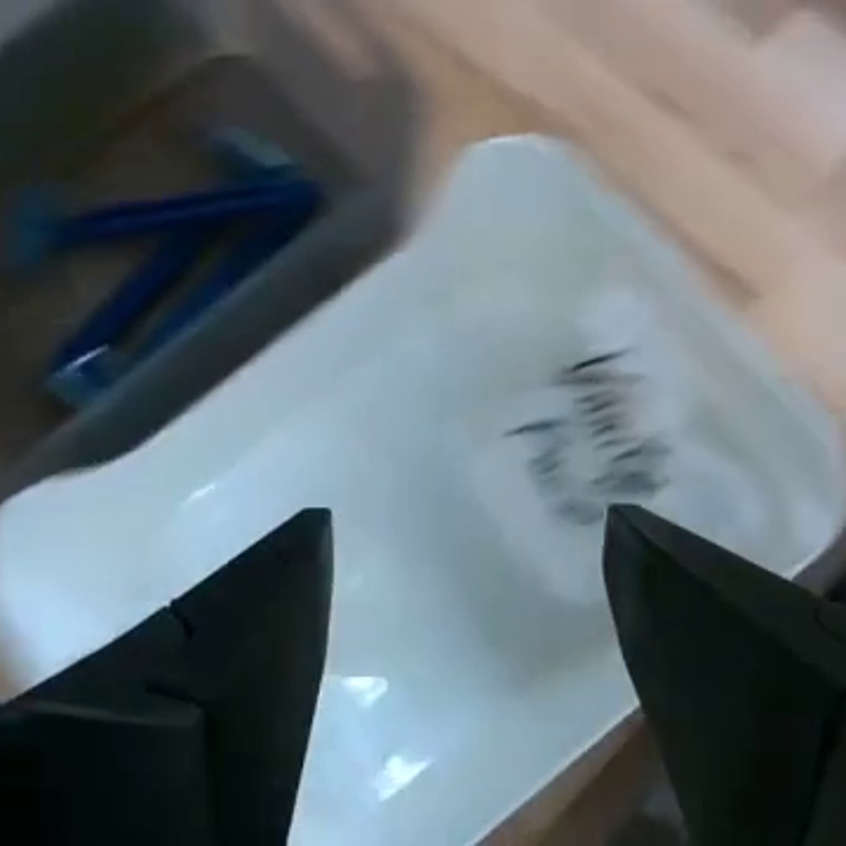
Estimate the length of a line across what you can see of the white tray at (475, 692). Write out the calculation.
True size ~ 13.9 cm
Edge pixels: (262, 355), (588, 747)
Apparent size = sqrt((588 - 262)**2 + (747 - 355)**2) = 510 px
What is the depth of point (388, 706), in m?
0.257
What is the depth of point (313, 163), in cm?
30.0
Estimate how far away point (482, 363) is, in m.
0.260
